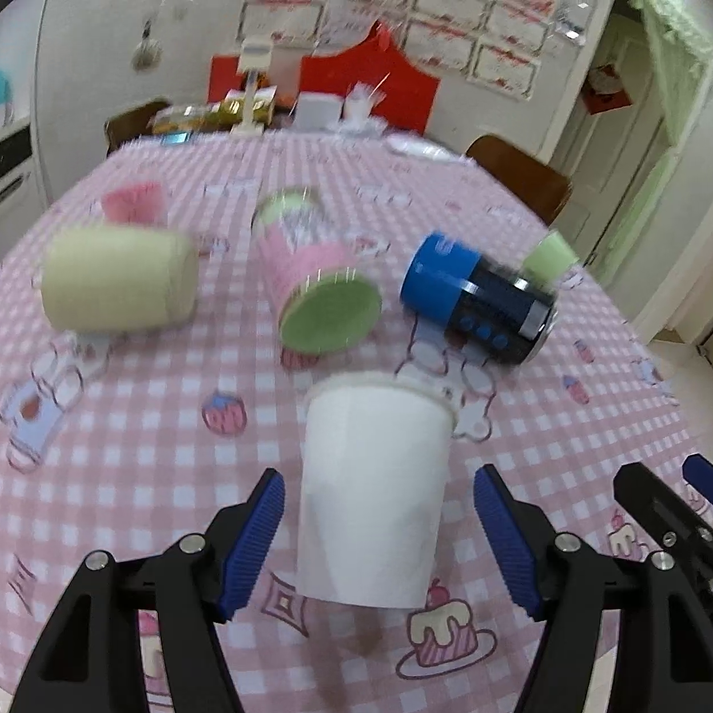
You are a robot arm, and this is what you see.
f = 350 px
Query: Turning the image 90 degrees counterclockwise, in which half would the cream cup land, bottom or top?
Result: bottom
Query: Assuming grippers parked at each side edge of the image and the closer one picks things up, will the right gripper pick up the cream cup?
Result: no
